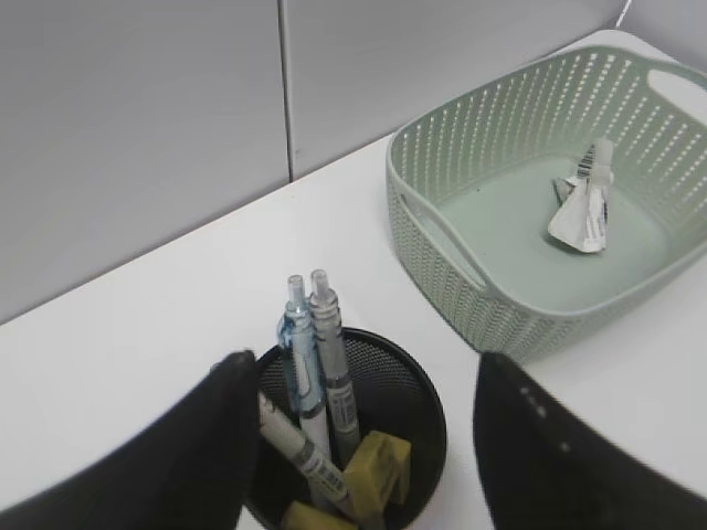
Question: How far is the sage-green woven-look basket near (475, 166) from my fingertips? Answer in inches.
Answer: 11.7 inches away.

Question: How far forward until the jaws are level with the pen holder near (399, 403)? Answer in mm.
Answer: Around 88 millimeters forward.

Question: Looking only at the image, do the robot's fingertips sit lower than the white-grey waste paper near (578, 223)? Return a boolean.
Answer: True.

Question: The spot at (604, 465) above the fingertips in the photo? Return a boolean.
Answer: False.

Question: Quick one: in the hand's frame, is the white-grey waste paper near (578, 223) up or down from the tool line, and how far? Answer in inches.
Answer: Go 1.6 inches down.

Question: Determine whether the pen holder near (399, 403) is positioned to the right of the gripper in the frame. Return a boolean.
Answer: true

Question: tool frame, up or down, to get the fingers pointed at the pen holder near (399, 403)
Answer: Move the gripper down.

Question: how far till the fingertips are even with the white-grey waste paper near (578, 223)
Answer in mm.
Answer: About 247 millimeters, forward only.

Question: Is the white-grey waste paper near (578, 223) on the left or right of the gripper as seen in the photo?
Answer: That's right.

